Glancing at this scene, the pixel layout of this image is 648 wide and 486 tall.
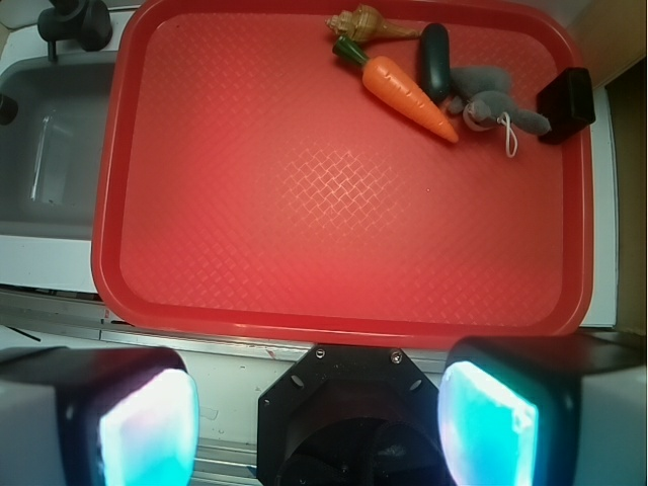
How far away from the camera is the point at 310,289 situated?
284mm

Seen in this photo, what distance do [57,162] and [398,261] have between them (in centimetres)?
33.6

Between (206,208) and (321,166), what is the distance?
107 mm

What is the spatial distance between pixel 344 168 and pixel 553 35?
22.9 cm

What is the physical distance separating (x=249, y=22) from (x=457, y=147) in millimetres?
223

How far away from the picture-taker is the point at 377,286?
28.3 centimetres

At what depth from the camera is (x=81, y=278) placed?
29.7 cm

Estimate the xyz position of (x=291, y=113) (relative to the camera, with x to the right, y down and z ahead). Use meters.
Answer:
(-0.015, -0.120, 0.296)

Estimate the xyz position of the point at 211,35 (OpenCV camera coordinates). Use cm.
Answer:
(-9.1, -19.9, 30.2)

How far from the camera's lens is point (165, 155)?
11.61 inches

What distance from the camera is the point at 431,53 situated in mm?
272

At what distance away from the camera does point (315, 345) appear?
0.270 metres

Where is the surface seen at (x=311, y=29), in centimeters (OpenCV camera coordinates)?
(0.3, -20.3, 30.1)

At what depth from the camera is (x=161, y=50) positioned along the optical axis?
0.302 m

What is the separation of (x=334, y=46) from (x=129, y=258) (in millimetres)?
257

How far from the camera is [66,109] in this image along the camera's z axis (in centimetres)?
31.1

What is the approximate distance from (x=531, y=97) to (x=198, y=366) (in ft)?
1.248

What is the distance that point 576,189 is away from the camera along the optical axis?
26.7cm
